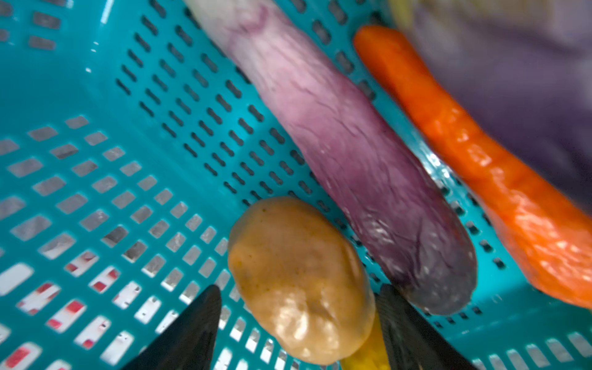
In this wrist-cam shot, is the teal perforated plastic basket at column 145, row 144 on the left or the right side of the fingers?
left
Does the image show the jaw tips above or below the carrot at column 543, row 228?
below
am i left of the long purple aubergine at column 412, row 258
yes
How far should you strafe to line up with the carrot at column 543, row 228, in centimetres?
8.6 centimetres right
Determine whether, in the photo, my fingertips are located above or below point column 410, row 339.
above
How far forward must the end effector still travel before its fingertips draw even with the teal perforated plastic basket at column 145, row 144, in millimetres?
54 millimetres
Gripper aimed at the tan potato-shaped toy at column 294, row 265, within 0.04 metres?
yes
